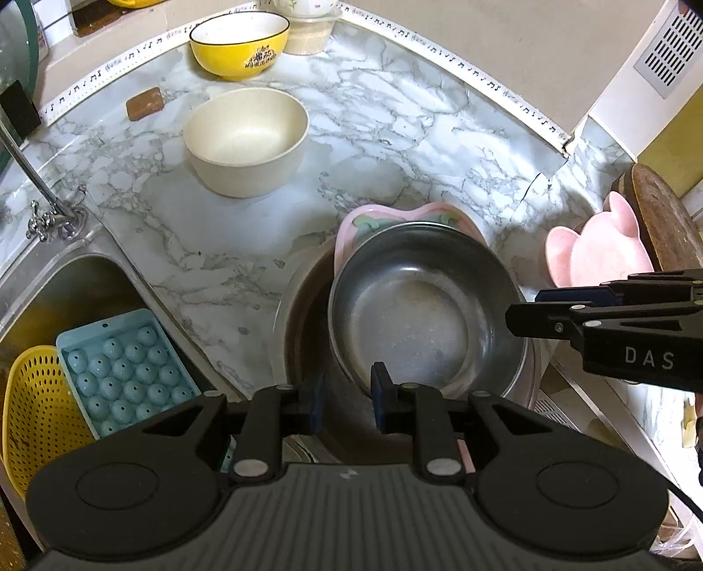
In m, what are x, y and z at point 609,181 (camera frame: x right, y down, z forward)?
(0.476, -0.201, 0.430)

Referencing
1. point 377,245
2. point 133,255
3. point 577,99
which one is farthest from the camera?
point 577,99

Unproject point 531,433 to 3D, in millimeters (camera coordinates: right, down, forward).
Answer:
(48, 37, 70)

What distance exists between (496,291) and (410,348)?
62mm

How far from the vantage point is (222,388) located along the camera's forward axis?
0.23m

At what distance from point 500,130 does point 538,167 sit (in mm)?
72

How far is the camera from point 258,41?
284 mm

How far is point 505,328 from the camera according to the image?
180mm

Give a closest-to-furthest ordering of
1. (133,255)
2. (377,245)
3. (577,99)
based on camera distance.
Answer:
(377,245), (133,255), (577,99)

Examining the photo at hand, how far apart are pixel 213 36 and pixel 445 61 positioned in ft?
1.07

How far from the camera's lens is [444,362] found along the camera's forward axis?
0.19 m

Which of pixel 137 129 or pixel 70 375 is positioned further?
pixel 137 129

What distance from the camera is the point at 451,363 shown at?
18.8 cm

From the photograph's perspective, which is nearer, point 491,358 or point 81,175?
point 491,358

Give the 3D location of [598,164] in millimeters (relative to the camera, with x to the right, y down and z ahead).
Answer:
(465, -235, 442)

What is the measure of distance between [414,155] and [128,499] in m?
0.37

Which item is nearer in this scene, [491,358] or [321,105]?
[491,358]

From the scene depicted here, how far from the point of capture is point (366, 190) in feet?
1.01

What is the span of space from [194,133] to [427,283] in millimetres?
239

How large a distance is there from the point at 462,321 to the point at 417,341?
3.2 centimetres

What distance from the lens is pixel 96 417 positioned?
0.24 m

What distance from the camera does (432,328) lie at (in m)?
0.19

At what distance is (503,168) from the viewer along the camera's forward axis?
14.31 inches
